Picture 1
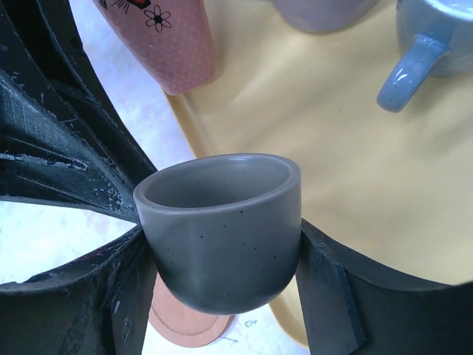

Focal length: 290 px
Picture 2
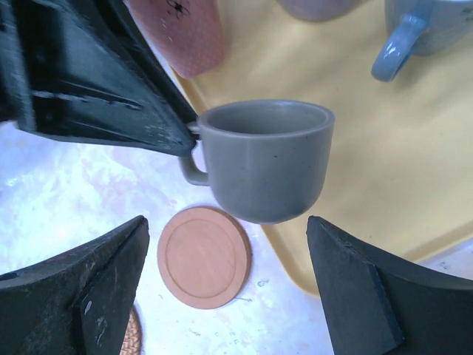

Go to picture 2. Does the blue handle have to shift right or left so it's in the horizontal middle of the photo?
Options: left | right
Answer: left
